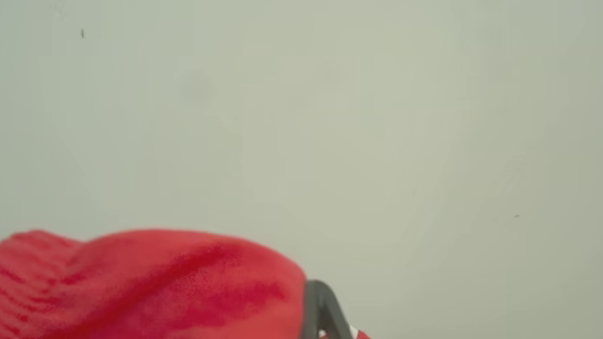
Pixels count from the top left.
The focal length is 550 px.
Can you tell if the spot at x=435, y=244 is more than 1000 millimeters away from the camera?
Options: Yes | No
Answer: No
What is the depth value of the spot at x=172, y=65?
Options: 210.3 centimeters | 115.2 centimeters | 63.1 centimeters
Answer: 63.1 centimeters
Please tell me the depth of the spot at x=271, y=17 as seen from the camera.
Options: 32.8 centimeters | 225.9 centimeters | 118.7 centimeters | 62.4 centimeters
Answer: 62.4 centimeters
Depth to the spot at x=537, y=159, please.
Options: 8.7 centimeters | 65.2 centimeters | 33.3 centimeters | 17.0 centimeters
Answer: 65.2 centimeters
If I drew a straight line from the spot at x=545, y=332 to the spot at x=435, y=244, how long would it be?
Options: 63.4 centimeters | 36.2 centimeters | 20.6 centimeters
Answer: 20.6 centimeters
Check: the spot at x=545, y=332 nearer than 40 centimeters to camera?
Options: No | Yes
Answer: No
